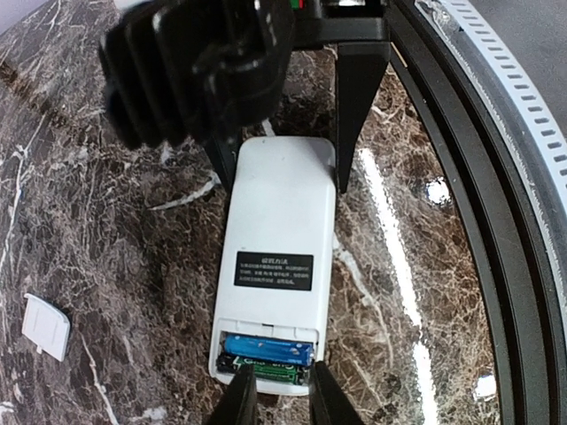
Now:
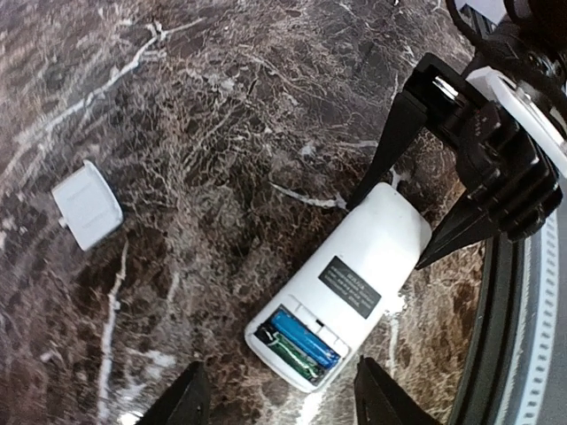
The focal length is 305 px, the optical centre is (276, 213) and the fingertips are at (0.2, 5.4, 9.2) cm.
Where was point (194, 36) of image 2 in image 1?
[45, 134]
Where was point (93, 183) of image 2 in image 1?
[39, 307]
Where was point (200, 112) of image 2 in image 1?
[74, 192]
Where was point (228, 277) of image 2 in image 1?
[159, 315]
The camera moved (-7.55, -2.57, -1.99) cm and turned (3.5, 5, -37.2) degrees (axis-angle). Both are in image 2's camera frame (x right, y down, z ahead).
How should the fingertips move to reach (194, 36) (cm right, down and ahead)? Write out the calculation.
Match in image 1: (45, 134)
Lens distortion: too large to triangulate
Estimated depth ≈ 23.2 cm
Right of the camera ≈ -7.2 cm
Down from the camera ≈ -15.7 cm
Offset = (right, down, depth) − fingertips = (-7.2, -15.7, 23.2) − (0.2, 5.4, 9.2) = (-7.4, -21.1, 14.0) cm
Between the fingers? no
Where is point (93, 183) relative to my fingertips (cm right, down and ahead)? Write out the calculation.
Match in image 1: (39, 307)
Lens distortion: too large to triangulate
Estimated depth ≈ 16.7 cm
Right of the camera ≈ -11.5 cm
Down from the camera ≈ -1.9 cm
Offset = (right, down, depth) − fingertips = (-11.5, -1.9, 16.7) − (0.2, 5.4, 9.2) = (-11.7, -7.3, 7.5) cm
Between the fingers? no
